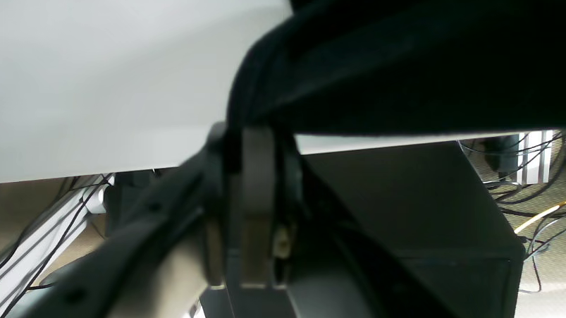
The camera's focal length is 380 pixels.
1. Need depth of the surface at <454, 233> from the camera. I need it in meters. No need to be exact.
0.50m
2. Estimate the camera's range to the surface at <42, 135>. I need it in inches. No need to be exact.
8in
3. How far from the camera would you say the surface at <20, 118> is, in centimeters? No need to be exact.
19cm
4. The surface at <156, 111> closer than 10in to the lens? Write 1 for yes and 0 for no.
1
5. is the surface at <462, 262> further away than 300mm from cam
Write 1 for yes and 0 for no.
1
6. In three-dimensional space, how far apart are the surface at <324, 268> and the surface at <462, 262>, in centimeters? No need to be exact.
45cm
